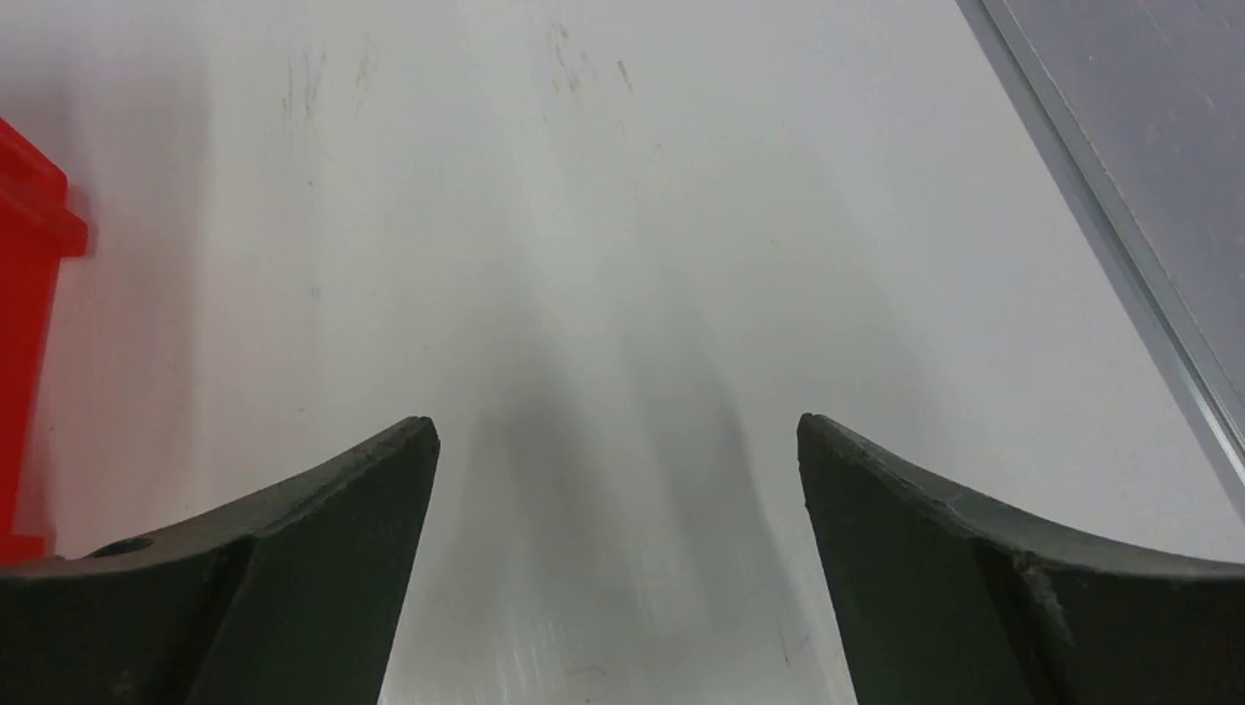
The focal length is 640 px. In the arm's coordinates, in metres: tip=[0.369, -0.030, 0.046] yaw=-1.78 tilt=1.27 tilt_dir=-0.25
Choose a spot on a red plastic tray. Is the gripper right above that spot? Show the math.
Red plastic tray: pixel (40, 228)
Where the gripper would land: (599, 459)
Gap right in the image ≈ -0.150 m
Gap up in the image ≈ 0.054 m
Image right, in the arm's axes = (cos(yaw), sin(yaw)) = (cos(-1.78), sin(-1.78)) = (-0.208, -0.978)
Image up, in the arm's axes = (-sin(yaw), cos(yaw)) = (0.978, -0.208)
Move = gap right × image right + gap up × image up = -0.150 × (-0.208, -0.978) + 0.054 × (0.978, -0.208) = (0.084, 0.135) m
Target = tip + move = (0.369, -0.030) + (0.084, 0.135) = (0.453, 0.105) m
Distance to move = √(0.084² + 0.135²) = 0.159 m
Lined up (within 0.02 m)? 0.159 ≥ 0.02, so no
